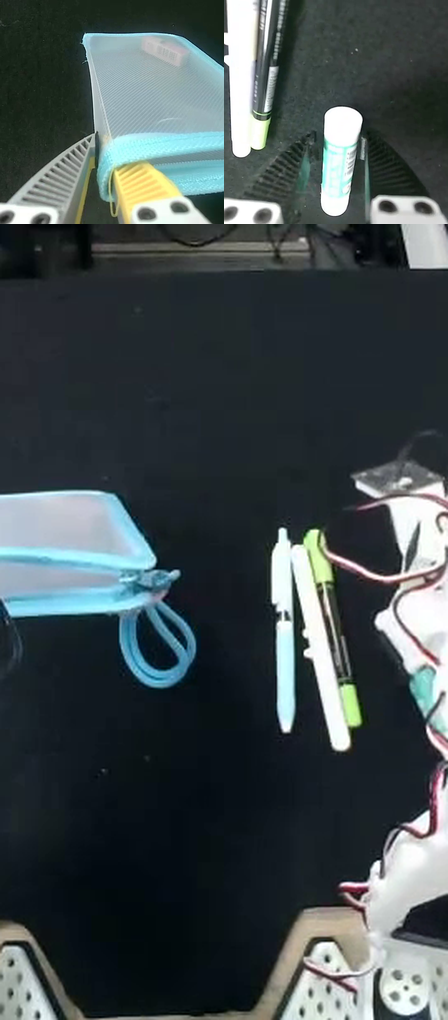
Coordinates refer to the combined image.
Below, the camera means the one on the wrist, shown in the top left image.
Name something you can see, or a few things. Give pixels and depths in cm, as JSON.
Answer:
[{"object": "small pink-and-white block", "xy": [164, 48], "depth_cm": 24.4}]

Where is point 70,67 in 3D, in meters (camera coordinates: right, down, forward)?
(-0.054, -0.058, 0.279)

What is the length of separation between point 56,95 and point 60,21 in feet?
0.335

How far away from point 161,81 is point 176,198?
0.150 metres

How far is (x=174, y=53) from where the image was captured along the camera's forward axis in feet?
0.786

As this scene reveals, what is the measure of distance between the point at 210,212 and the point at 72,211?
19.8 centimetres

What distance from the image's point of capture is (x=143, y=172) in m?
0.100

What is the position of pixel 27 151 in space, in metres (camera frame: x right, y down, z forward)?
(-0.104, 0.048, 0.266)

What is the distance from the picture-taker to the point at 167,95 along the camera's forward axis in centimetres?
20.1

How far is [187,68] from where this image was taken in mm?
227

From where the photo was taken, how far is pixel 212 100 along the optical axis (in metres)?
0.195

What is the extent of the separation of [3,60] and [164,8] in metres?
0.225

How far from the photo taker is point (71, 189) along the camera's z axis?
0.299 feet

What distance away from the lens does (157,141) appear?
111 millimetres

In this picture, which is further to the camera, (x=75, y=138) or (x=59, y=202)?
(x=75, y=138)

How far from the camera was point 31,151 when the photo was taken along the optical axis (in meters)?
0.266

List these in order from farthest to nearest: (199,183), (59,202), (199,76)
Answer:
1. (199,76)
2. (199,183)
3. (59,202)

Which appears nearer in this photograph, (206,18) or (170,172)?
(170,172)
